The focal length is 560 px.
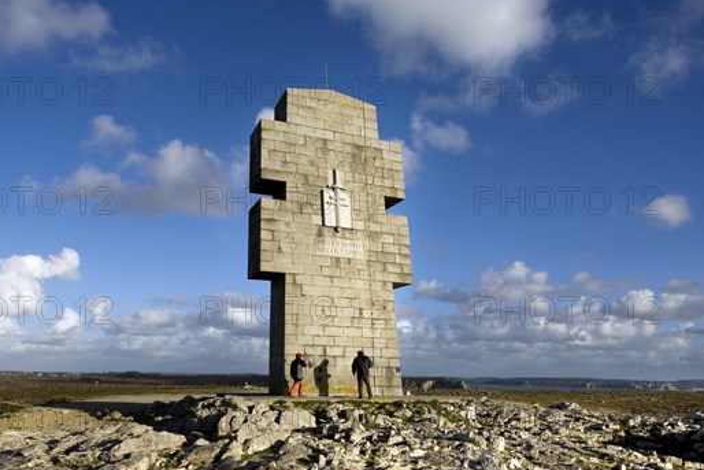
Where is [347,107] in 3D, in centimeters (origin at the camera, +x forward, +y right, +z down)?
(1887, -17, -425)

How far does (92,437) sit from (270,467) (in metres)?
3.94

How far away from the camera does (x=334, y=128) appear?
1834 cm

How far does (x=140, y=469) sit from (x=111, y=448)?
1.06m

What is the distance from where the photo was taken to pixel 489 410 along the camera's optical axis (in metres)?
14.6

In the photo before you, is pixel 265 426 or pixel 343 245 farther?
pixel 343 245

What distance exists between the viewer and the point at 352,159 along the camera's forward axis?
1820 cm

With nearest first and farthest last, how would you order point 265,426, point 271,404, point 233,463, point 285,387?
point 233,463
point 265,426
point 271,404
point 285,387

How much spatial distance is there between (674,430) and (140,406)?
13.6 metres

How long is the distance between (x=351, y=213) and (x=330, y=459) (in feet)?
31.8

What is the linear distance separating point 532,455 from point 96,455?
7.72 m

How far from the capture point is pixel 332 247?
1702 cm

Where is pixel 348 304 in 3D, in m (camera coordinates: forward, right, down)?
(16.81, -0.11, 2.08)

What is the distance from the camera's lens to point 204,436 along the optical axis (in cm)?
1058

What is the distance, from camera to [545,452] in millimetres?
10802

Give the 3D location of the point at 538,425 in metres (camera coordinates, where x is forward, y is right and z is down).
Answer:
(13.22, 4.33, 4.41)

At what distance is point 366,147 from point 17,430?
487 inches

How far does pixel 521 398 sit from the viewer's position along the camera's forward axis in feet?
118

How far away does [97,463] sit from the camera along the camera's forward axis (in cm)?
918

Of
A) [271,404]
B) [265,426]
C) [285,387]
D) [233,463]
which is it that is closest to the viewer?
[233,463]

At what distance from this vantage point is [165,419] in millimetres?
12782

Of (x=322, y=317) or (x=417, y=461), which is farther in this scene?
(x=322, y=317)
